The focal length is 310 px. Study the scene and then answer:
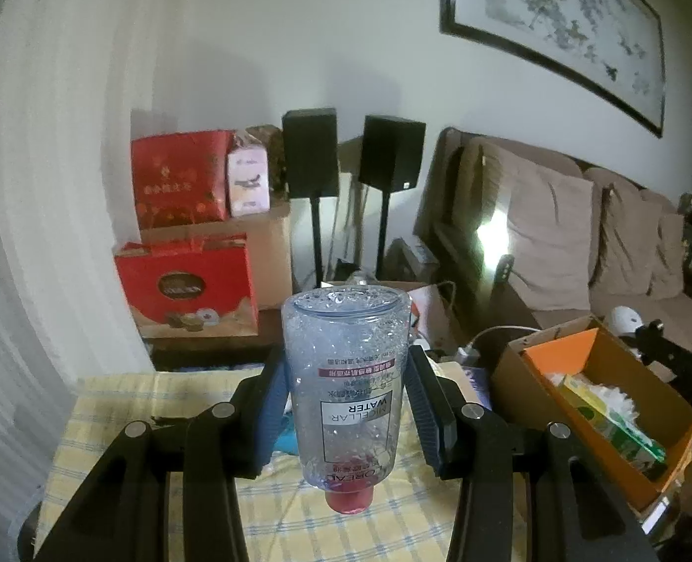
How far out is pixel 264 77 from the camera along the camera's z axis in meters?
0.810

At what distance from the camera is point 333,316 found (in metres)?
0.094

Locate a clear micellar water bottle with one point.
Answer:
[347, 382]

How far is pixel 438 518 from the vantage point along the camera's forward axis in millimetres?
227

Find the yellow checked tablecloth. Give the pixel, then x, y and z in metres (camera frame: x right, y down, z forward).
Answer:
(116, 402), at (-0.314, 0.169, 0.307)

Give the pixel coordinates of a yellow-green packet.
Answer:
(612, 417)

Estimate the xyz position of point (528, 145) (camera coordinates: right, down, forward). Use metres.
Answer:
(0.668, -0.491, 0.890)

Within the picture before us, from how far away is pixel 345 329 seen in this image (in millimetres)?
92

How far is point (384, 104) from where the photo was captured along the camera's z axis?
35.66 inches

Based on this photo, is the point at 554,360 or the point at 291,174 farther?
the point at 291,174

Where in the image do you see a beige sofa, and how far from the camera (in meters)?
(597, 234), 0.940 meters

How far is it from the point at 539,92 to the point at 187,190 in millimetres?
1305

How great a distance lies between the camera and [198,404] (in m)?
0.335

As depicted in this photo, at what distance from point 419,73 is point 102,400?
3.924 feet

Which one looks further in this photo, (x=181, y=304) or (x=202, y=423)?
(x=181, y=304)

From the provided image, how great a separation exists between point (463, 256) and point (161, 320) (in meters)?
0.792

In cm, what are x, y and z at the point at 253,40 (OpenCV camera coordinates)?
(-30.1, -78.0, 72.9)

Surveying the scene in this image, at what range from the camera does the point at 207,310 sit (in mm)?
643

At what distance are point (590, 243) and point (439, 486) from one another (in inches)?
46.69

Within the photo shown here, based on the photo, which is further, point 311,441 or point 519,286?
point 519,286

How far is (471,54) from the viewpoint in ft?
2.657
